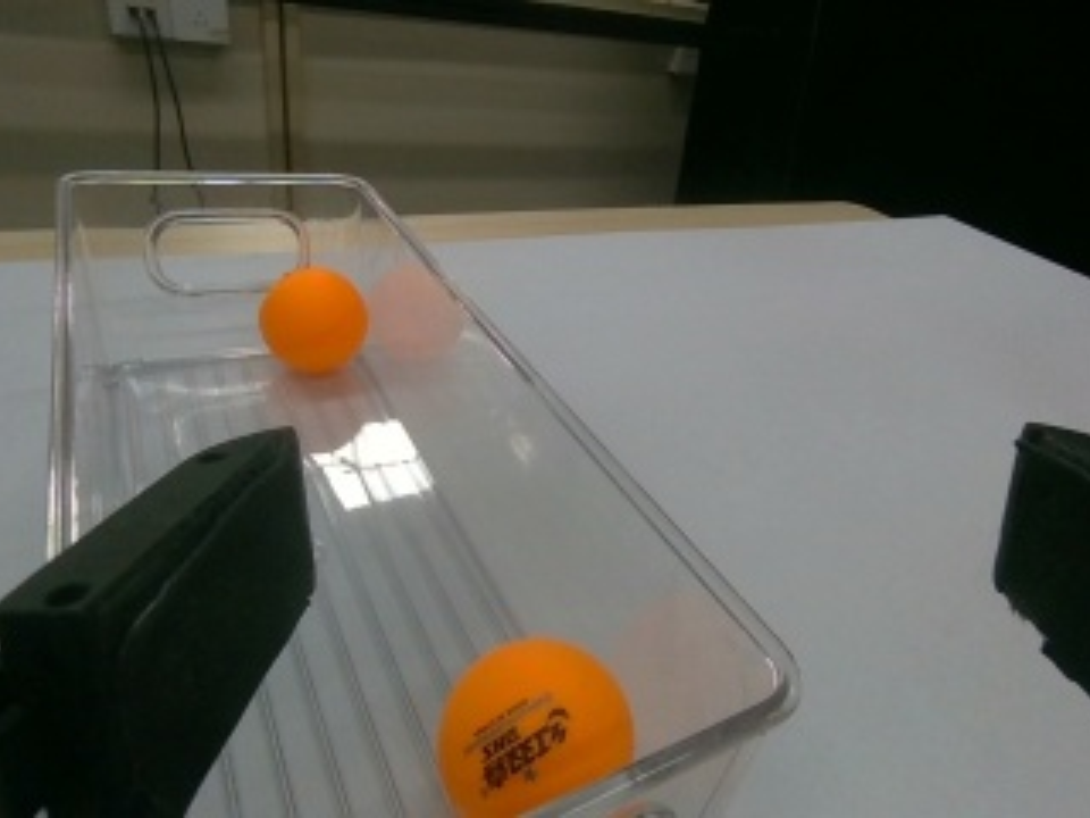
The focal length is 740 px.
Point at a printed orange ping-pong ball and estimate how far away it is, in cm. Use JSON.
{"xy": [536, 731], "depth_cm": 13.7}
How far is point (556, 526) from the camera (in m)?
0.186
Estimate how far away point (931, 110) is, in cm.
120.4
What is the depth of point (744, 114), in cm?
143.2
